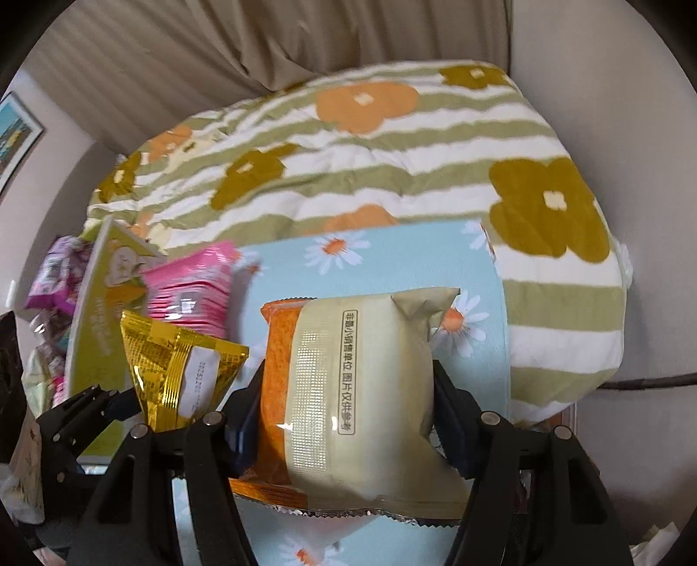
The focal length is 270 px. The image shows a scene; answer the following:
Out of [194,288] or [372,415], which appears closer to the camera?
[372,415]

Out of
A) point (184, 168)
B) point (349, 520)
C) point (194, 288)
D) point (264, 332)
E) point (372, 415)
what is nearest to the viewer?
point (372, 415)

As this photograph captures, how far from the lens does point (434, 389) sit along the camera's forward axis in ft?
0.295

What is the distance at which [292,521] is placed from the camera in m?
0.161

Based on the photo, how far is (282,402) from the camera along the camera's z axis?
85 millimetres

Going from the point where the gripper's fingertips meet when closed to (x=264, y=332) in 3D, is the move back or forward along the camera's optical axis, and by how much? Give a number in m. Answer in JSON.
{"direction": "forward", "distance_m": 0.105}

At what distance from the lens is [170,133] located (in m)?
0.861

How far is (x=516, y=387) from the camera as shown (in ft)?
1.152

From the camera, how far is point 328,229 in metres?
0.490

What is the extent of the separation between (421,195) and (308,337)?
0.445 meters

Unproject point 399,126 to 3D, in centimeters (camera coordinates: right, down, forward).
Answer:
(12.2, -41.0, 53.7)

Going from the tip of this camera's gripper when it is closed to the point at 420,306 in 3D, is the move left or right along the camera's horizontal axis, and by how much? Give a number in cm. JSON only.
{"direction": "right", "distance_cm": 2.6}

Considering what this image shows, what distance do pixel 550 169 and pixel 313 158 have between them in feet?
1.704

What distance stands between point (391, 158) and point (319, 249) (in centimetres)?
37.3

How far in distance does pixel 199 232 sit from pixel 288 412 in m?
0.685

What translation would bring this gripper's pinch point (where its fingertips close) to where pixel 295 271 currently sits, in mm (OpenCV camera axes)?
(-52, -62, 123)

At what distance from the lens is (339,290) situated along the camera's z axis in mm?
229

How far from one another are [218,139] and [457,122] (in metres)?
0.808

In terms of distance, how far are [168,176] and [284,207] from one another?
65.2 cm

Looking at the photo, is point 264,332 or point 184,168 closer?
point 264,332

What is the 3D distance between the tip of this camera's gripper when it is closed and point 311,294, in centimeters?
11.8

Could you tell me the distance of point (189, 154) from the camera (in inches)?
29.58

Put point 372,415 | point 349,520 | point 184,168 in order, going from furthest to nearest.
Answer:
point 184,168
point 349,520
point 372,415

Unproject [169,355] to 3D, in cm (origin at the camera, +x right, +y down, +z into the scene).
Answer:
(-9.9, 3.2, 12.1)

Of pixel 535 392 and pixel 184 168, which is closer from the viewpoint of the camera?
pixel 535 392

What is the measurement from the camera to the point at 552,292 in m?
0.328

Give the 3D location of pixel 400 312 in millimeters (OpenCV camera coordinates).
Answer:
(19, 5, 96)
